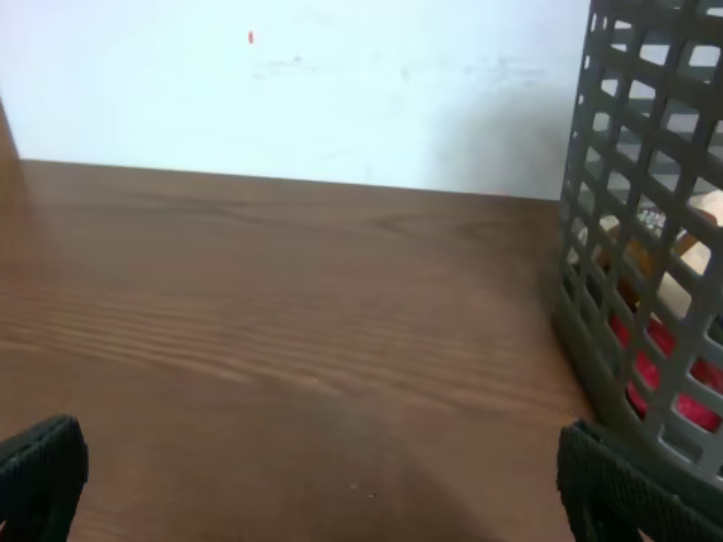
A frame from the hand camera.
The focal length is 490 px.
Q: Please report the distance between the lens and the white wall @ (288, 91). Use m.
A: 0.573 metres
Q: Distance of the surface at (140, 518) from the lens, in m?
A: 0.244 metres
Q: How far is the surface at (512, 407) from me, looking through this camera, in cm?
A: 32.7 centimetres
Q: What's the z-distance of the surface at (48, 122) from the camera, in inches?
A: 24.6 inches
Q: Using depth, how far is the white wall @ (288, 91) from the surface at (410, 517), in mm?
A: 479 millimetres
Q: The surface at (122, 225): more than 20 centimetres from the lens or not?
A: yes
